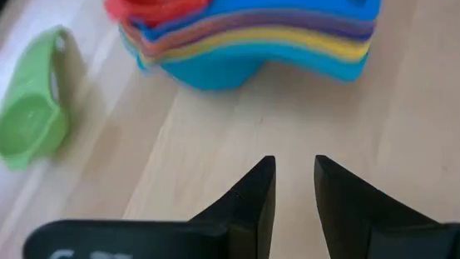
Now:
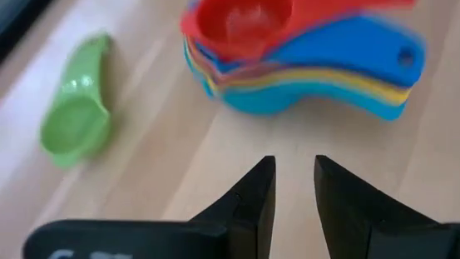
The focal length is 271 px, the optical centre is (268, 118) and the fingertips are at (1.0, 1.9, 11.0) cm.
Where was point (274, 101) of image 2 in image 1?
[228, 72]
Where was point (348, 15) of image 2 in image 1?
out of view
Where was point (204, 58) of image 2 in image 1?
[134, 30]
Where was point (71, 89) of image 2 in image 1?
[22, 89]
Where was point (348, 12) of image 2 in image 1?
out of view
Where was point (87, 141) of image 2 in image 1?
[39, 140]
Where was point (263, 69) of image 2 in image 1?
[197, 31]
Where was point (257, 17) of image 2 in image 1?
out of view
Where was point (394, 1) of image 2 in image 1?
out of view
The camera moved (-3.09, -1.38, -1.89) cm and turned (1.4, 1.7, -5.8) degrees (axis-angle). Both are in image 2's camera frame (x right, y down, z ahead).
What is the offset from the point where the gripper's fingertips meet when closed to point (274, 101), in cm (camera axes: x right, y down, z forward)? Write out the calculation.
Match in image 1: (228, 72)
Lens distortion: small
With the camera's turn undone = (228, 72) rotated by (-1.4, -1.7, 5.8) degrees = (224, 74)
Shift in x = 224 - 274 = -50 px
Pixels from centre = 224 - 268 = -44 px
Depth = (focal length × move right - pixels from centre × move ahead) / shift = (271 × (-3.09) - (-44) × (-1.89)) / (-50) = (-837.39 - 83.16) / (-50) = -920.55 / (-50) = 18.4 cm
Right of the camera = (x - centre x) × depth / focal length = (274 - 268) × 18.4 / 271 = 0.4 cm
Down from the camera = (y - centre y) × depth / focal length = (101 - 118) × 18.4 / 271 = -1.2 cm
From the fingertips = (right, down, depth) - fingertips = (0.4, -1.2, 18.4) - (1.0, 1.9, 11.0) = (-0.6, -3.1, 7.4) cm
Would the fingertips close on that exact spot? no
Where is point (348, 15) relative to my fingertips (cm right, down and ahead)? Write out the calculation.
Match in image 1: out of view, so can't triangulate
Depth ≈ 16.0 cm
Right of the camera = (x - centre x) × depth / focal length = (348 - 268) × 16.0 / 271 = 4.7 cm
Down from the camera = (y - centre y) × depth / focal length = (15 - 118) × 16.0 / 271 = -6.1 cm
From the fingertips = (right, down, depth) - fingertips = (4.7, -6.1, 16.0) - (1.0, 1.9, 11.0) = (3.7, -8.0, 5.0) cm
Would the fingertips close on that exact spot? no
